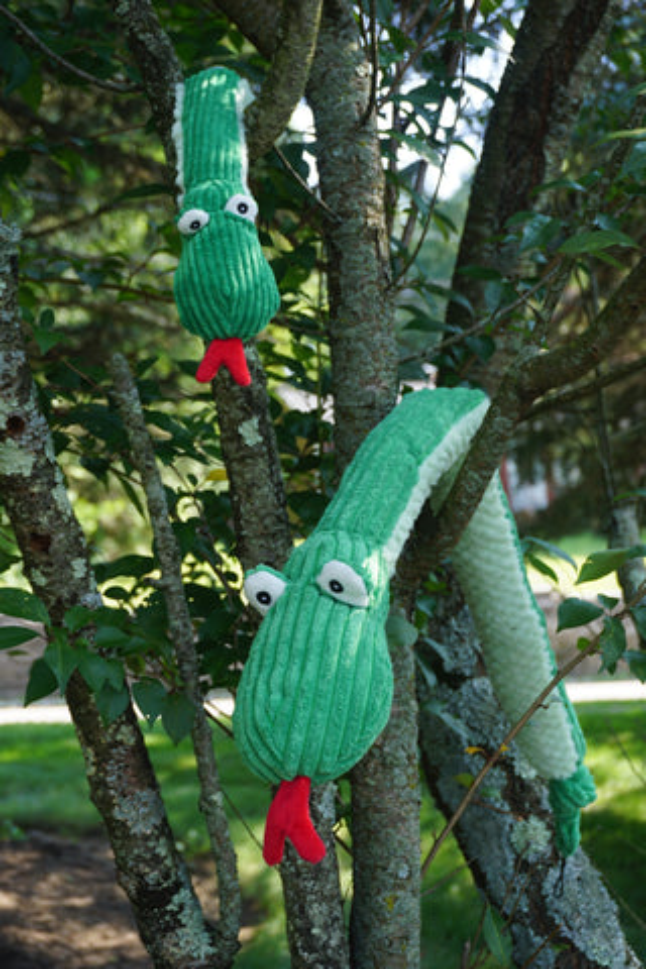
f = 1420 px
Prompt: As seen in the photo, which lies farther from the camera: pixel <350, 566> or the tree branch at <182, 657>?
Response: The tree branch at <182, 657>

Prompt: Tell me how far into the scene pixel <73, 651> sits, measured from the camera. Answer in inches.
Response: 35.1 in

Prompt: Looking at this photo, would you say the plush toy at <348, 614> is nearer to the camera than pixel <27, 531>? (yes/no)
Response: Yes

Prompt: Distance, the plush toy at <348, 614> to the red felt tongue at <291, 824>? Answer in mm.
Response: 120 mm

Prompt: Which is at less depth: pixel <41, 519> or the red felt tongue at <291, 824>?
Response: The red felt tongue at <291, 824>

